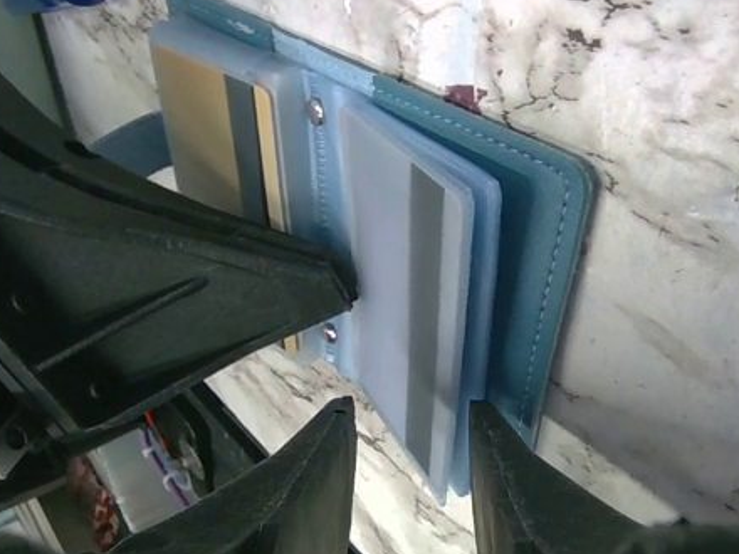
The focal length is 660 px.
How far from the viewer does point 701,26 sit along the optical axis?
91 millimetres

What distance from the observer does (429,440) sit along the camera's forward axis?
169 mm

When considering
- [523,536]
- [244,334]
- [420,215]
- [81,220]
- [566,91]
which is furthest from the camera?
[244,334]

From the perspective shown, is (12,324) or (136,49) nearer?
(12,324)

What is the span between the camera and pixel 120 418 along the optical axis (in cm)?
18.3

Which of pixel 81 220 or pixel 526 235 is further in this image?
pixel 81 220

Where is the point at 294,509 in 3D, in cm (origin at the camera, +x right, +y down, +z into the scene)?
(-1.0, 3.0, 8.5)

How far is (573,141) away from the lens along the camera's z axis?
4.56 inches

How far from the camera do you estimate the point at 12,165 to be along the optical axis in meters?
0.163

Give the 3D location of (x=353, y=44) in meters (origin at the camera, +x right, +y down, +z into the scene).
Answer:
(-0.003, -0.053, 0.156)

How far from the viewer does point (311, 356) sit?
0.710 ft

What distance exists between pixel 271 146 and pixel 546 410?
0.313 feet

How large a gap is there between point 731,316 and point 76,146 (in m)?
0.168

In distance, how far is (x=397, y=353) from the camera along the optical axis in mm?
171

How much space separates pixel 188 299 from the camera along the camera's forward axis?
17.5cm

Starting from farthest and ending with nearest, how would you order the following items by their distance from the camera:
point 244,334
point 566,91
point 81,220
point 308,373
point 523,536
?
point 308,373 > point 244,334 > point 81,220 > point 566,91 > point 523,536

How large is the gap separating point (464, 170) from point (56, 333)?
11.3 centimetres

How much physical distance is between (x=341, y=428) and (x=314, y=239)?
7.5 centimetres

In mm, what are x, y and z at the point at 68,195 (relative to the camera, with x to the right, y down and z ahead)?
(-70, -19, 164)

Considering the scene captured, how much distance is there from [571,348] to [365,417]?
10.5 cm

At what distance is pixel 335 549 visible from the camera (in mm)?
111

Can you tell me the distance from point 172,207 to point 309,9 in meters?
0.061

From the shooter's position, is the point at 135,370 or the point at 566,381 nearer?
the point at 566,381
